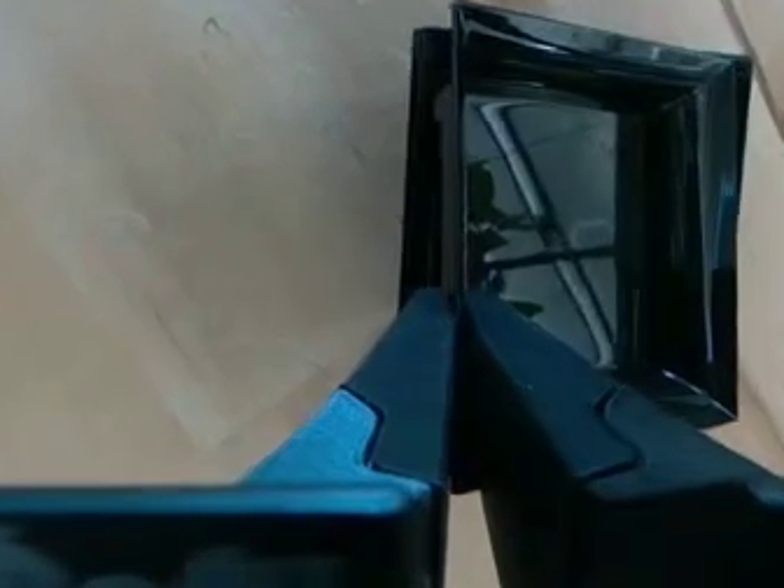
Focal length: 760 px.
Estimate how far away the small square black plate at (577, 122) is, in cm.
13.7
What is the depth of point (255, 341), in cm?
13.5
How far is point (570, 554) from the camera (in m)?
0.062
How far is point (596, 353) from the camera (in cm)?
13.5
